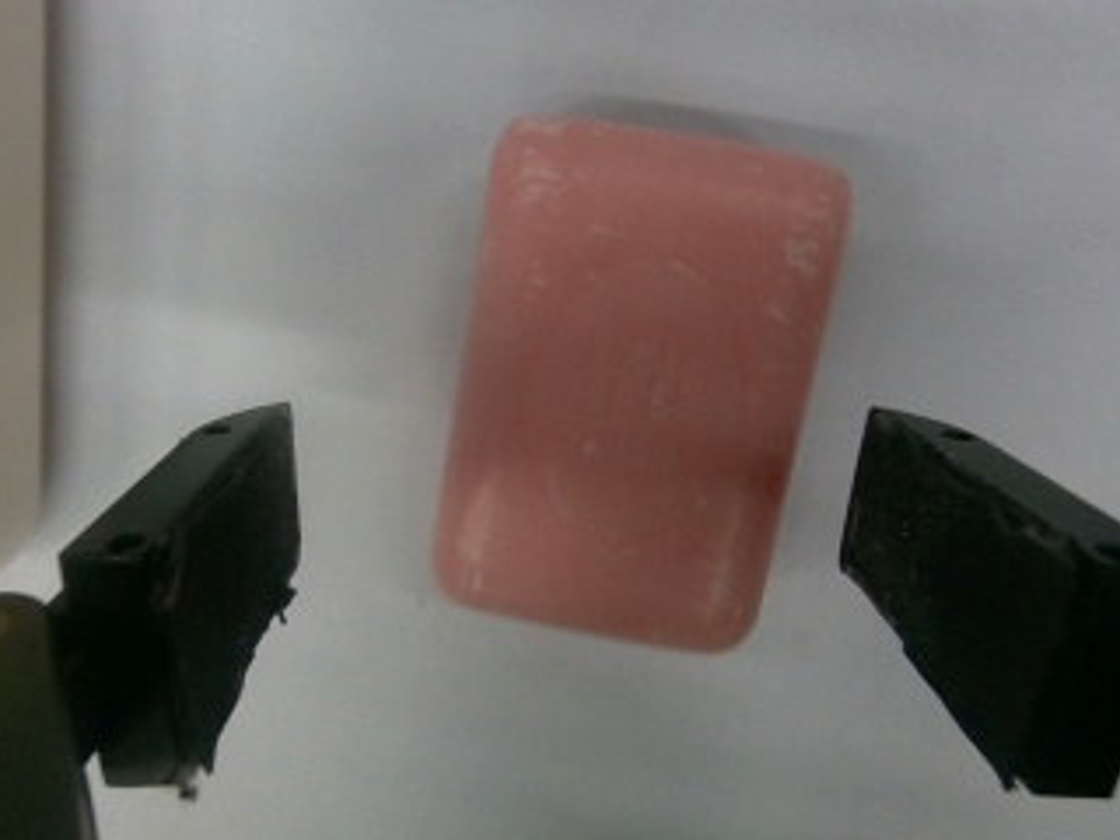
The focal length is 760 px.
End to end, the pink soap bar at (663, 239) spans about 3 inches.
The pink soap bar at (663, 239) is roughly 2 inches across.
